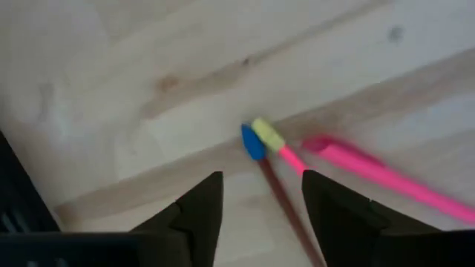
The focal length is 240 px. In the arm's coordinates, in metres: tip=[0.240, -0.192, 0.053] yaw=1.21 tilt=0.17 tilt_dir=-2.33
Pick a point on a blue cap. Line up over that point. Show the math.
Blue cap: pixel (253, 142)
Where the gripper would land: (267, 141)
Offset right in the image ≈ -0.009 m
Offset up in the image ≈ -0.001 m
Image right, in the arm's axes = (cos(yaw), sin(yaw)) = (cos(1.21), sin(1.21)) = (0.353, 0.936)
Image up, in the arm's axes = (-sin(yaw), cos(yaw)) = (-0.936, 0.353)
Move = offset right · image right + offset up · image up = -0.009 · (0.353, 0.936) + (-0.001) · (-0.936, 0.353) = (-0.002, -0.009) m
Goal = tip + move = (0.240, -0.192) + (-0.002, -0.009) = (0.238, -0.201) m
Length of the move = √((-0.002)² + (-0.009)²) = 0.009 m
Lined up already (within 0.02 m)? 0.009 < 0.02, so yes
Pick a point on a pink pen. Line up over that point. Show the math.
Pink pen: pixel (385, 176)
Where the gripper would land: (267, 141)
Offset right in the image ≈ 0.075 m
Offset up in the image ≈ -0.019 m
Image right, in the arm's axes = (cos(yaw), sin(yaw)) = (cos(1.21), sin(1.21)) = (0.353, 0.936)
Image up, in the arm's axes = (-sin(yaw), cos(yaw)) = (-0.936, 0.353)
Move = offset right · image right + offset up · image up = 0.075 · (0.353, 0.936) + (-0.019) · (-0.936, 0.353) = (0.044, 0.063) m
Goal = tip + move = (0.240, -0.192) + (0.044, 0.063) = (0.284, -0.129) m
Length of the move = √(0.044² + 0.063²) = 0.077 m
Lined up already (within 0.02 m)? 0.077 ≥ 0.02, so no
